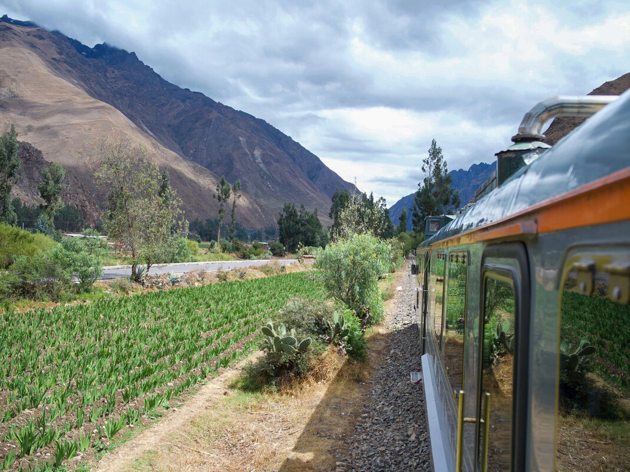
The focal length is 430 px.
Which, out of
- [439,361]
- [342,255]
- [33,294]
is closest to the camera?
[439,361]

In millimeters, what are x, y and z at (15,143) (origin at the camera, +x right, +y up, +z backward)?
(-29229, 9087, -43223)

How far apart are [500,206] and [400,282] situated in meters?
27.0

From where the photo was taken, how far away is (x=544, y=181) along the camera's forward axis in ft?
4.94

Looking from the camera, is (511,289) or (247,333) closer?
(511,289)

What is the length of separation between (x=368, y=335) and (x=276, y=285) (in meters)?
10.1

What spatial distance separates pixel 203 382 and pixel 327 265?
577 centimetres

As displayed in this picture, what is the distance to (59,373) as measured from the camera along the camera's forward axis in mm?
7375

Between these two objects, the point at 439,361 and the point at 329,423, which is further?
the point at 329,423

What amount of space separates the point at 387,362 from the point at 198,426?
4.98 metres

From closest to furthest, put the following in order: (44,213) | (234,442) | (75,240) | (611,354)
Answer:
(611,354)
(234,442)
(75,240)
(44,213)

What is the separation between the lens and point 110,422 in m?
5.68

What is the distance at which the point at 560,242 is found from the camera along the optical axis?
130 centimetres

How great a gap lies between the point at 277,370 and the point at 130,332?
13.6 feet

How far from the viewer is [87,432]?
5.72m

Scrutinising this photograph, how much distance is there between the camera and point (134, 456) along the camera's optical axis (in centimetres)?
526

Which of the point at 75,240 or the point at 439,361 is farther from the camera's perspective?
the point at 75,240

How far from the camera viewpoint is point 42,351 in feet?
29.0

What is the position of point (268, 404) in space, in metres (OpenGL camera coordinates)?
(-0.79, -2.88, -7.39)

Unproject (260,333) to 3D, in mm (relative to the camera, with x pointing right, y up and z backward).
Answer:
(-1458, -2639, -11692)

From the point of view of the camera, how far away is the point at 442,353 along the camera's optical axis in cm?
443

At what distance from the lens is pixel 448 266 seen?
4.42 meters

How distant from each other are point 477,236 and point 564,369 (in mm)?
1418
